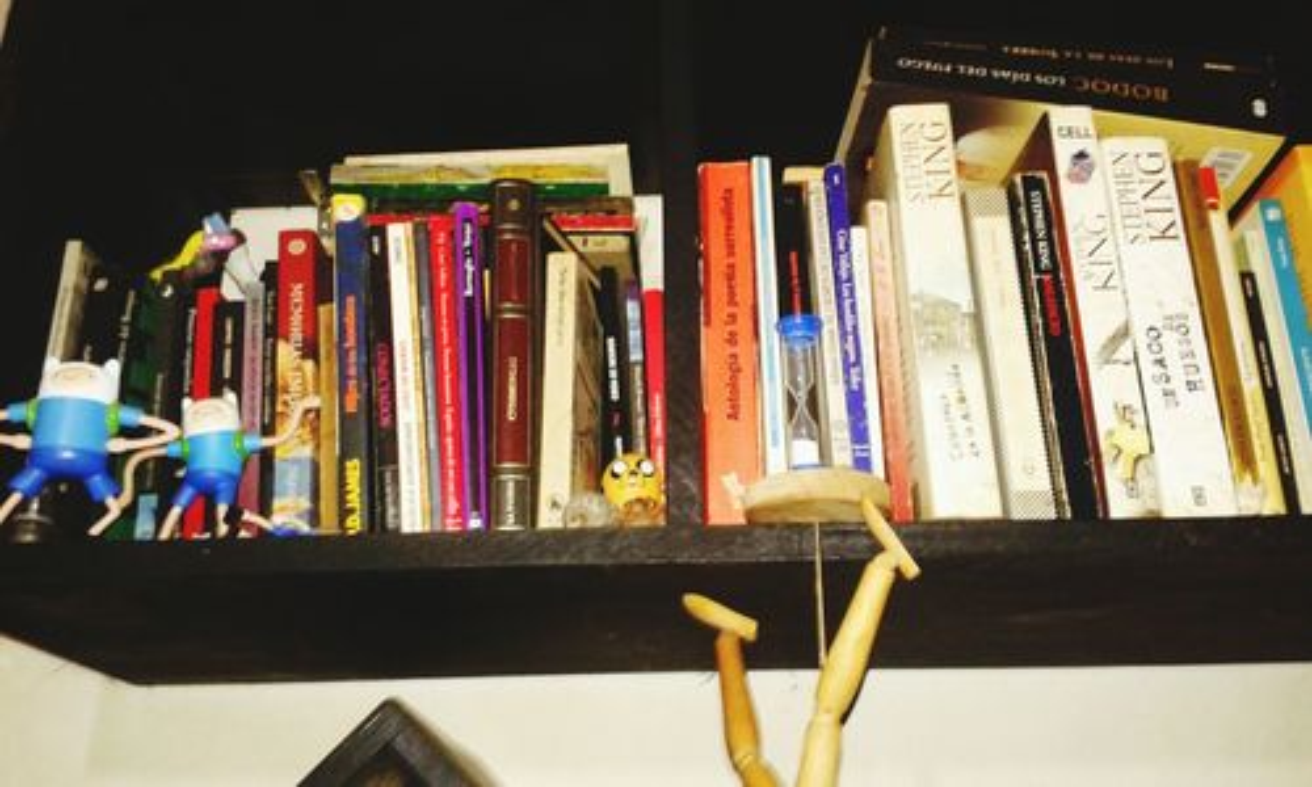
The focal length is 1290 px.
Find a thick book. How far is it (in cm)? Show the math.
Pixel: (1066, 77)
Edges: (856, 82), (1281, 114)
Span in pixels = sqrt((1281 - 856)**2 + (114 - 82)**2) = 426 px
Physical span ~ 24.9 cm
Depth = focal length * physical span / span in pixels = 1290 * 24.9 / 426 = 75.4 cm
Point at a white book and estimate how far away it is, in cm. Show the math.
Pixel: (938, 318)
Edges: (911, 108), (964, 518)
Span in pixels = sqrt((964 - 911)**2 + (518 - 108)**2) = 413 px
Physical span ~ 21.9 cm
Depth = focal length * physical span / span in pixels = 1290 * 21.9 / 413 = 68.4 cm
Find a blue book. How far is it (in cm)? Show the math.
Pixel: (352, 363)
Edges: (350, 195), (355, 533)
Span in pixels = sqrt((355 - 350)**2 + (533 - 195)**2) = 338 px
Physical span ~ 19.2 cm
Depth = focal length * physical span / span in pixels = 1290 * 19.2 / 338 = 73.3 cm
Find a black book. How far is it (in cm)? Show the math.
Pixel: (1053, 347)
Edges: (1024, 174), (1082, 518)
Span in pixels = sqrt((1082 - 1024)**2 + (518 - 174)**2) = 349 px
Physical span ~ 18.6 cm
Depth = focal length * physical span / span in pixels = 1290 * 18.6 / 349 = 68.8 cm
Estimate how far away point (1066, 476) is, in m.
0.66
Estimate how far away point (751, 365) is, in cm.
71.1
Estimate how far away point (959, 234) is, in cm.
70.2
